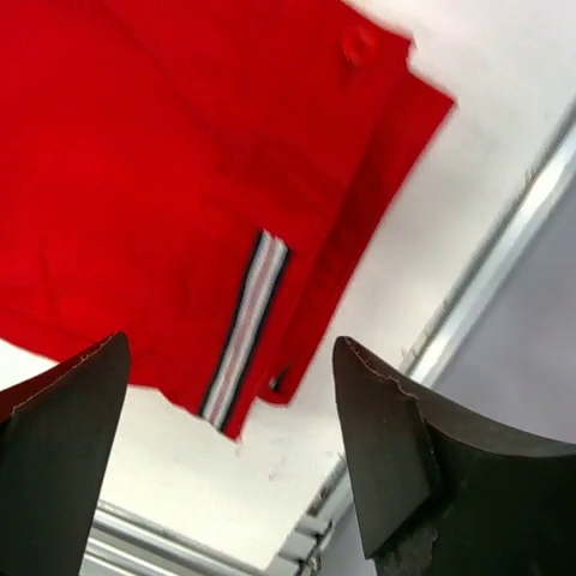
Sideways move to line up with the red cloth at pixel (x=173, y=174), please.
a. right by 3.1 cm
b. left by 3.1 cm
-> b.
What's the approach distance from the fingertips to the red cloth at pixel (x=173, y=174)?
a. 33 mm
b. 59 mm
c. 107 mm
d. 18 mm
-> c.
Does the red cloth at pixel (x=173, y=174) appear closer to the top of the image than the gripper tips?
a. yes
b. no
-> a.
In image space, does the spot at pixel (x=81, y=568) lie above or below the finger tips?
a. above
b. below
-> b.
